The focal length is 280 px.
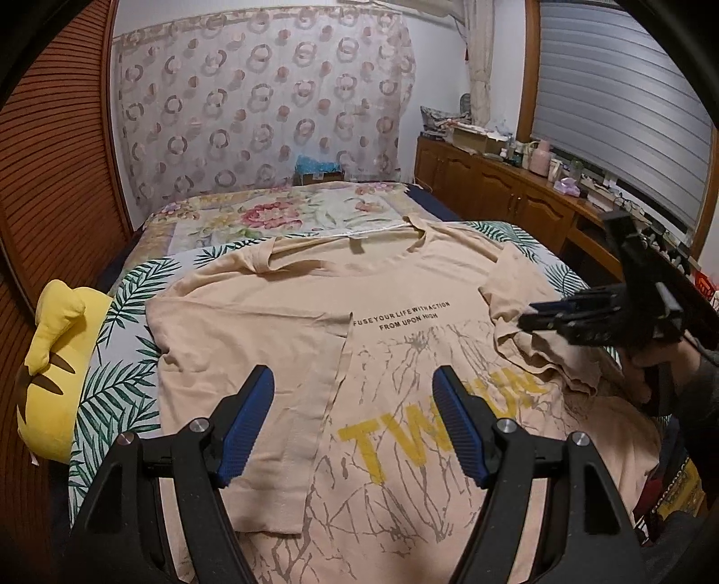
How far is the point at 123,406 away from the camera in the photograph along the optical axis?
0.157m

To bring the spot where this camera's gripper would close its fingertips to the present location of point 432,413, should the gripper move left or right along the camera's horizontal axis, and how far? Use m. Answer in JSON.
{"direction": "right", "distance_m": 0.057}

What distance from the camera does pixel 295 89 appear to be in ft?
4.822

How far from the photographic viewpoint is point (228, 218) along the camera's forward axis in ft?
3.379

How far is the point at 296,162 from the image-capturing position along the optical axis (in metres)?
1.818

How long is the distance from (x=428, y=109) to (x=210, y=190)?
181.0cm

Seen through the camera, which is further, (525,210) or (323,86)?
(323,86)

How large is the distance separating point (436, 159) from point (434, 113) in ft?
1.375

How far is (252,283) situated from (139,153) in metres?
2.051

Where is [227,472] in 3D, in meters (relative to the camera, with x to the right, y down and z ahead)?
(-0.035, 0.047, 0.061)

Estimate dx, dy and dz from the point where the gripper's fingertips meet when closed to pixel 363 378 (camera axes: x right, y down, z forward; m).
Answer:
(0.008, 0.022, 0.073)

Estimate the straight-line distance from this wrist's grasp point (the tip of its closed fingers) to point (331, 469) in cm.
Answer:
7.1

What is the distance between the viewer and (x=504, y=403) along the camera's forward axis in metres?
0.186

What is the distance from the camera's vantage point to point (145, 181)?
4.827 ft

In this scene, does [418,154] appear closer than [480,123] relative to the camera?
No

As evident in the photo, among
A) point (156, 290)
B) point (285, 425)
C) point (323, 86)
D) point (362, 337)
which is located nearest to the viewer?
point (285, 425)

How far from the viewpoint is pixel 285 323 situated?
236 mm

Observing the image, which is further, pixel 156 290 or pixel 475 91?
pixel 475 91

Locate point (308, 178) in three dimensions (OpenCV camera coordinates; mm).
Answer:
(-299, -837, 1733)

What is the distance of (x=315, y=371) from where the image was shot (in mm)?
204

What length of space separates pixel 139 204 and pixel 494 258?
2288 millimetres

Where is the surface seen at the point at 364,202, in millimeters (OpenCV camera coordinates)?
(51, -453, 1202)

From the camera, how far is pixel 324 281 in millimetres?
286

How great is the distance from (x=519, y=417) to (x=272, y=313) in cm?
22.8

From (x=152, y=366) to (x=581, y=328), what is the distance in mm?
339

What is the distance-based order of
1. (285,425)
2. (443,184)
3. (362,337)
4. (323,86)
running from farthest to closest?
(443,184), (323,86), (362,337), (285,425)

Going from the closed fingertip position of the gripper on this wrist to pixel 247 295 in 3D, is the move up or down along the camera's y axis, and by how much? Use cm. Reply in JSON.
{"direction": "up", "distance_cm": 4.2}
